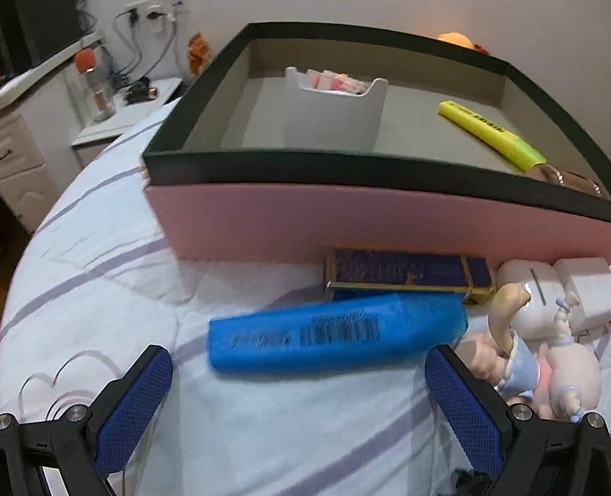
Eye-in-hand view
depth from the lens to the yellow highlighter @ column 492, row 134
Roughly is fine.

8 inches

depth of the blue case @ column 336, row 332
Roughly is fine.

4 inches

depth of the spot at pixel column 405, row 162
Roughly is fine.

4 inches

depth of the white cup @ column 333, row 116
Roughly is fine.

6 inches

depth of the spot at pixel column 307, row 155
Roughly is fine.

4 inches

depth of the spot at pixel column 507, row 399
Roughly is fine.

3 inches

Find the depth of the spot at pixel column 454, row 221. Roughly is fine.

5 inches

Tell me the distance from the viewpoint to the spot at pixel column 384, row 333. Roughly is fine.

4 inches

